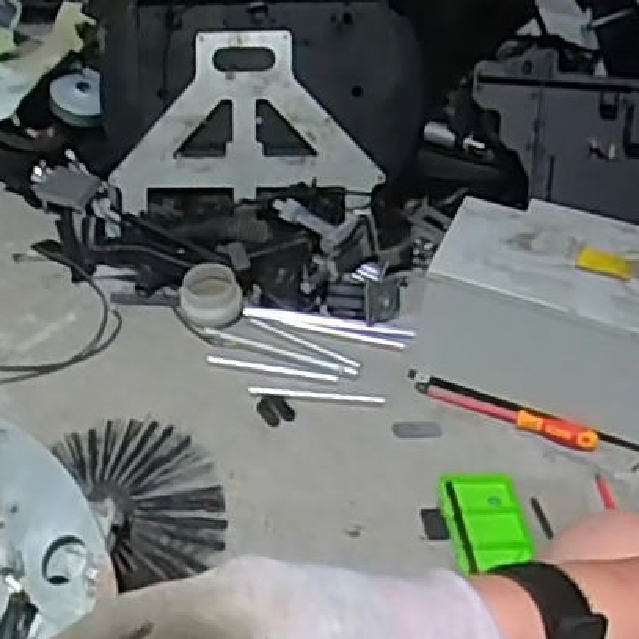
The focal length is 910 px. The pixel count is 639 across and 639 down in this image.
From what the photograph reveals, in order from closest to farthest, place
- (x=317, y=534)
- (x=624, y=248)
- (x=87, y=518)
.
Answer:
(x=87, y=518) → (x=317, y=534) → (x=624, y=248)

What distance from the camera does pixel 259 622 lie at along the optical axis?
30.8 cm

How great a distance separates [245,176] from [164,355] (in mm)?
385

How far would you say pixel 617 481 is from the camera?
132.2 cm

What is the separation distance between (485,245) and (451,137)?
419 mm

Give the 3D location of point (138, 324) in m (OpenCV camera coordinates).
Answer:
(-0.294, 0.008, 1.470)

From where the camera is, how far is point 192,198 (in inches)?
63.22

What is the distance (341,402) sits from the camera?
1.39m

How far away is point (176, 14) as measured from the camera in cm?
153.7

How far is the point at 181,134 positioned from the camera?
157.6 centimetres

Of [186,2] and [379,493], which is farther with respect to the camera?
[186,2]

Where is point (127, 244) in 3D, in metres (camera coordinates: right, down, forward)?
(-0.330, -0.130, 1.546)

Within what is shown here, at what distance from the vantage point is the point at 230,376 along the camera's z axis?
1402mm

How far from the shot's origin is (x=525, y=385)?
137.1 cm

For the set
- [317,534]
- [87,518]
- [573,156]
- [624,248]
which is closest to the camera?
[87,518]

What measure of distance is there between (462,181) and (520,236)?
1.095ft

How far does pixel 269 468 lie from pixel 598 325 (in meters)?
0.49

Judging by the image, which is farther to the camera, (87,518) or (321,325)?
(321,325)

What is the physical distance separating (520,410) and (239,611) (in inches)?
44.68

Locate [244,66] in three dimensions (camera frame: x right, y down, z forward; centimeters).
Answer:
(-13.2, -44.7, 158.3)

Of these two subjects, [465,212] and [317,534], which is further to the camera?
[465,212]

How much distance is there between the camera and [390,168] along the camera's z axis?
65.31 inches

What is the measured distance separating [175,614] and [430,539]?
37.07 inches
